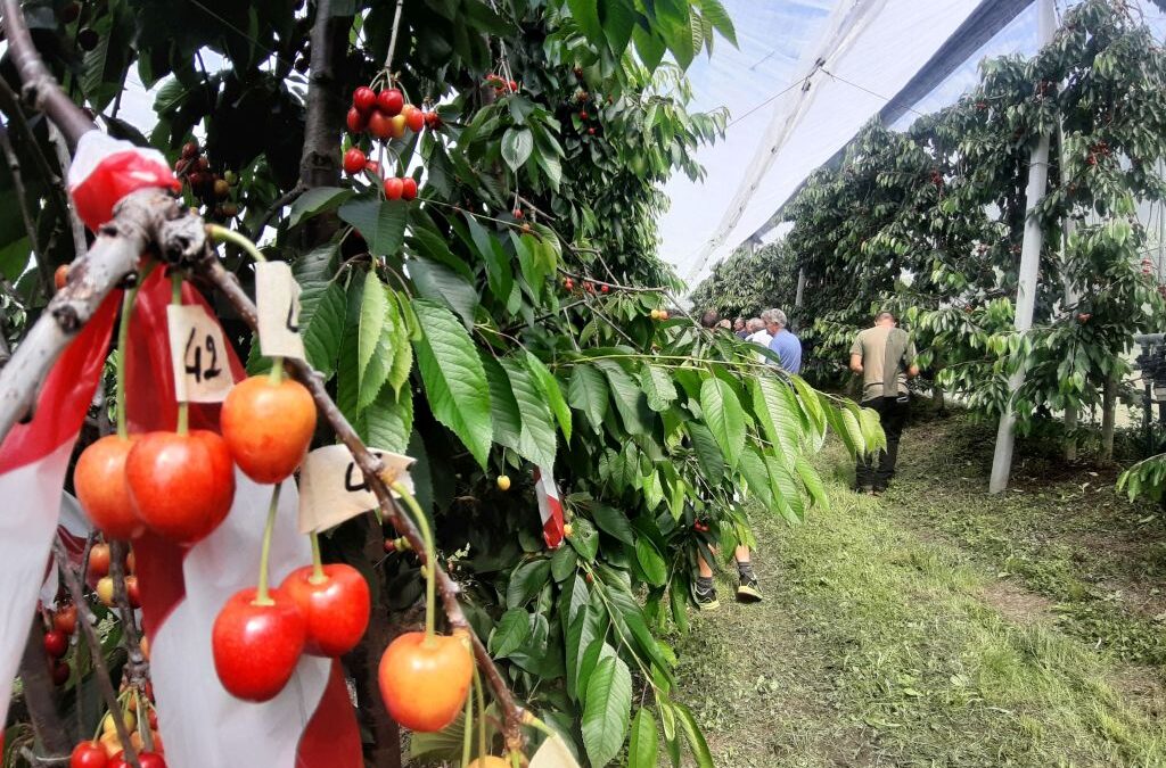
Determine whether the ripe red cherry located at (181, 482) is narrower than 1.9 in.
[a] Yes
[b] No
a
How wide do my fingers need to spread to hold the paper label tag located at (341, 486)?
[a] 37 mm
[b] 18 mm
b
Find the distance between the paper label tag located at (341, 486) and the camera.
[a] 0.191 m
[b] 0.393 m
a
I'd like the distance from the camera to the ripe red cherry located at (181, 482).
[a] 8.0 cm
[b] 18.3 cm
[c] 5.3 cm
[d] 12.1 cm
b
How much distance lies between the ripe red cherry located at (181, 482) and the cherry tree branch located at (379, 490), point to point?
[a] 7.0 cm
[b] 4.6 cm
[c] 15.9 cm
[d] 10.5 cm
b
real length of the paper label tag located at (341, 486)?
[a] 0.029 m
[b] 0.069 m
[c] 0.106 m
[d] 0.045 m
a
